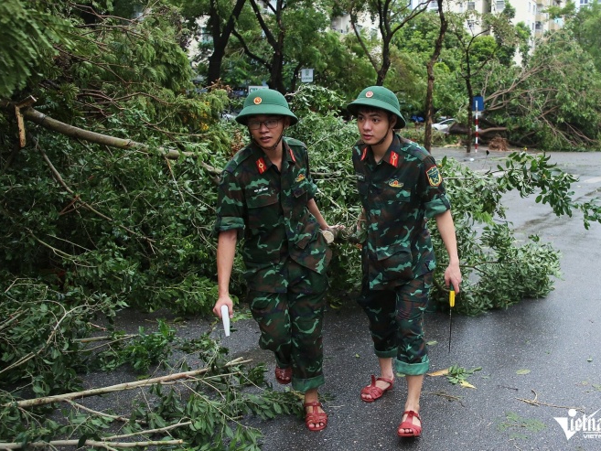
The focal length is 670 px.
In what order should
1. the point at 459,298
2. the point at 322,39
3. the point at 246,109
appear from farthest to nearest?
the point at 322,39
the point at 459,298
the point at 246,109

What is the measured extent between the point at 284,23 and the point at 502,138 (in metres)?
12.5

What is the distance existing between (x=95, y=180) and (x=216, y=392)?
2.29 metres

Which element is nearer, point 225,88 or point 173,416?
point 173,416

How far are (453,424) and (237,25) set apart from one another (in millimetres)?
15919

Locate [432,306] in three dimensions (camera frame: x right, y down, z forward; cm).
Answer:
(105, 64, 530)

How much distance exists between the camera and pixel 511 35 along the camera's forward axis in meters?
18.3

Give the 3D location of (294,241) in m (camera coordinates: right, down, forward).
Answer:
(-0.03, 0.08, 3.41)

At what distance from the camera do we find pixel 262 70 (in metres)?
21.4

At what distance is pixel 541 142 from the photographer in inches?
1053

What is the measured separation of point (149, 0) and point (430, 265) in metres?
4.99

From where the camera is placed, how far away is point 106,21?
241 inches

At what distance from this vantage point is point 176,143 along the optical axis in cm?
545

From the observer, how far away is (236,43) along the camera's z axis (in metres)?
21.7

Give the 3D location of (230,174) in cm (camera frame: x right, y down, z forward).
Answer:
(-35, -25, 331)

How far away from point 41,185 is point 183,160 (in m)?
1.00

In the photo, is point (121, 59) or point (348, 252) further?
point (121, 59)

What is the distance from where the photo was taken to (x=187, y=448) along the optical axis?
117 inches

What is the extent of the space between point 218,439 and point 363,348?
1.83 m

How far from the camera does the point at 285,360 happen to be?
11.6 feet

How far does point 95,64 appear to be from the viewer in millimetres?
5472

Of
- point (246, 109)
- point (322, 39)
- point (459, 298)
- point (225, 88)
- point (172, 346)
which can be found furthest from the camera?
point (322, 39)

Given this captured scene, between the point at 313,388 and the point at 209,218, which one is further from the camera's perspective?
the point at 209,218
